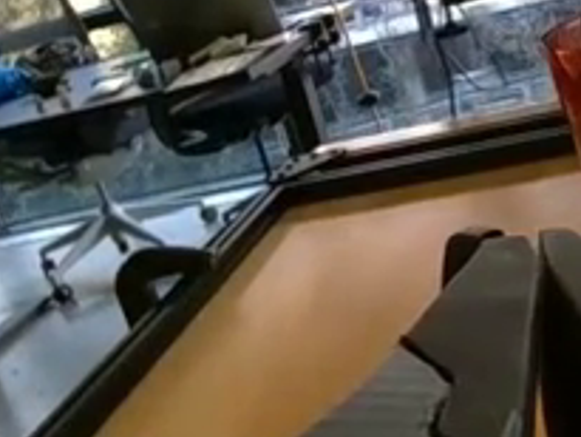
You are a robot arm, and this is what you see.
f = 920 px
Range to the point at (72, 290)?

3264 millimeters

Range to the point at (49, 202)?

3912 millimeters

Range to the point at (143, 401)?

594 millimeters

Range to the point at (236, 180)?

3579 millimeters

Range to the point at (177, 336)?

666 millimeters

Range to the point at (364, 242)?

723 millimeters

